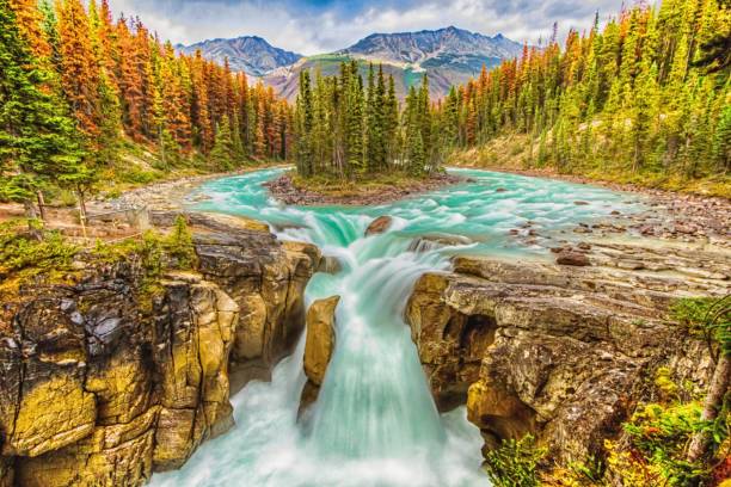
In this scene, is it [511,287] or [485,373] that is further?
[511,287]

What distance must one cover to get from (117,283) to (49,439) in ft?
14.1

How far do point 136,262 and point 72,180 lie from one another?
19.5ft

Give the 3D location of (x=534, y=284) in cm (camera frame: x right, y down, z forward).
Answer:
(599, 146, 1155)

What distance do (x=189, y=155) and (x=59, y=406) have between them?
190 feet

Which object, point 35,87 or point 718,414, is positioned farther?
point 35,87

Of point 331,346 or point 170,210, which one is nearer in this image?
point 331,346

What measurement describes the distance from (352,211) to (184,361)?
23.0 m

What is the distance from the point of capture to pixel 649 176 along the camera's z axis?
40.0 meters

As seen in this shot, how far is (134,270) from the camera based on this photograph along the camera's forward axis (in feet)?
34.8

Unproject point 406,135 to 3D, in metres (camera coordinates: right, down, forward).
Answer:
(7.09, -18.59, 56.06)

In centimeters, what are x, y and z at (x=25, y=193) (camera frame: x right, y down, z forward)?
(-1253, -183, 1202)

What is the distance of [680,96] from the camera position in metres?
43.4

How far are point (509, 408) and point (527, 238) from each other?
12.7m

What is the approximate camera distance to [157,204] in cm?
2683

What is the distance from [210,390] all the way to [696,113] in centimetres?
5408

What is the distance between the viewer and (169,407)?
10.5m

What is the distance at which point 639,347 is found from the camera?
7.14 meters

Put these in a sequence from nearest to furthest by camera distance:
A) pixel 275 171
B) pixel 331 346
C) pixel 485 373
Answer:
pixel 485 373 → pixel 331 346 → pixel 275 171

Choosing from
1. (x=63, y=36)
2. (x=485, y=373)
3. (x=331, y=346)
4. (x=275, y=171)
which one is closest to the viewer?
(x=485, y=373)

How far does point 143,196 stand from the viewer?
1209 inches

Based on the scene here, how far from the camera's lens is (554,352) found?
8.18m

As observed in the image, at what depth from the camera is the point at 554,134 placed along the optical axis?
2464 inches
